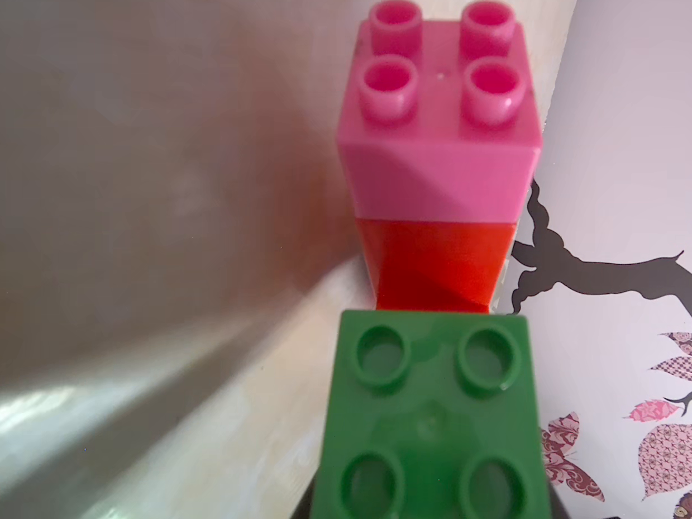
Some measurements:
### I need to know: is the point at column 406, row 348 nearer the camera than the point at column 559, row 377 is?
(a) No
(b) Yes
b

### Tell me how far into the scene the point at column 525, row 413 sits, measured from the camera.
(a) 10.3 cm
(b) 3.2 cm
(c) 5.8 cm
c

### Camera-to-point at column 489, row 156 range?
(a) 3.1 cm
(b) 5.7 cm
b

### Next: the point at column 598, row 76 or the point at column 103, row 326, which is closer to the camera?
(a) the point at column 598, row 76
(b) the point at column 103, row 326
b

